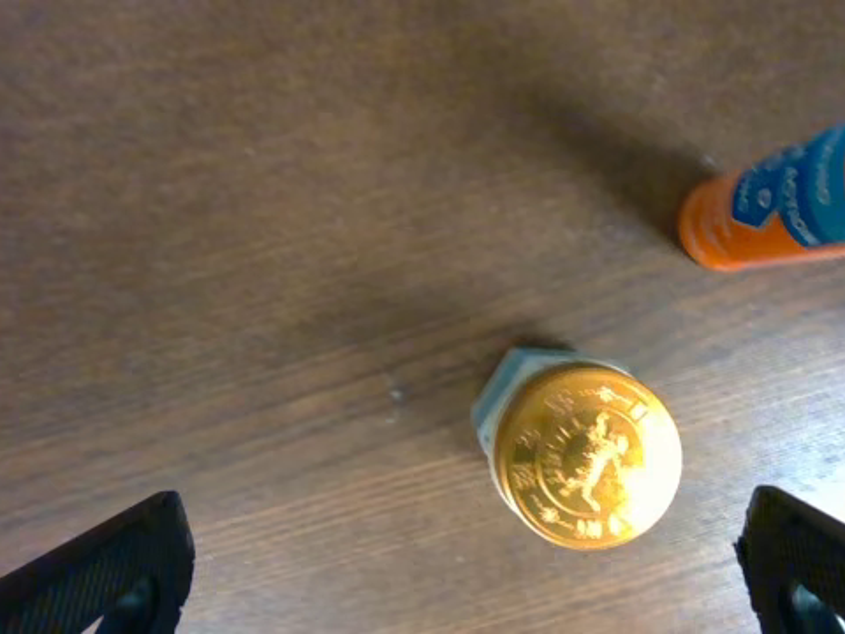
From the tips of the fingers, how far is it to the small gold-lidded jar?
3.5cm
